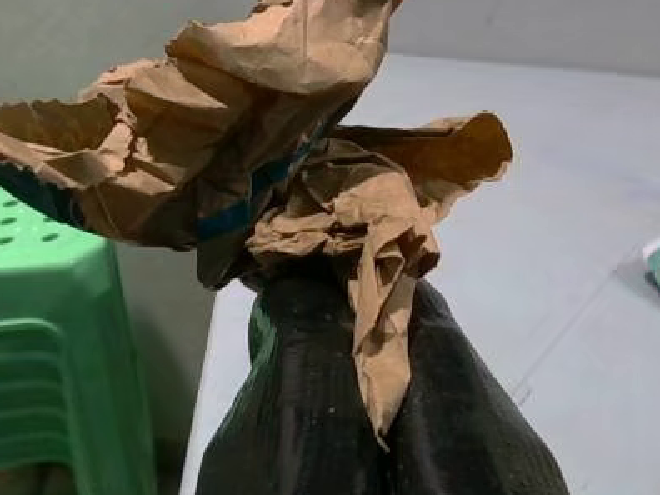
Q: How far back from the lens is the crumpled brown paper wad seen at (249, 94)?
A: 9.2 cm.
Q: distance camera the surface at (624, 429)
A: 24.6 cm.
Q: The surface at (610, 52) and the crumpled brown paper wad seen at (249, 94): distance?
A: 89.2 cm.
Q: i need the depth for the surface at (337, 357)
A: 6.7 cm.
Q: Who's closer to the camera, the surface at (560, 255) or the surface at (657, 57)?
A: The surface at (560, 255).
Q: In the actual world, the surface at (560, 255) is how far from the surface at (657, 57)?
A: 64.5 cm.
Q: What's the distance to the surface at (610, 52) from the camera position?
A: 87.1 cm.
Q: am i right that the surface at (572, 225) is further from camera than the surface at (317, 224)
A: Yes.
